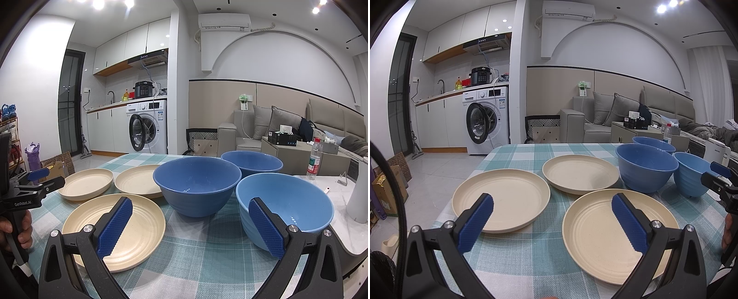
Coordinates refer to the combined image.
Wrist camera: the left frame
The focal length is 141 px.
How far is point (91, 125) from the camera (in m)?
2.19
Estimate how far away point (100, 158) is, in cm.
213.3
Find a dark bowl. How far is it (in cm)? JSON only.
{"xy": [197, 184], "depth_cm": 33.0}
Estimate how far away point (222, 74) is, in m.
1.86
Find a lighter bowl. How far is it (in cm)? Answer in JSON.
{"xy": [285, 207], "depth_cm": 21.4}
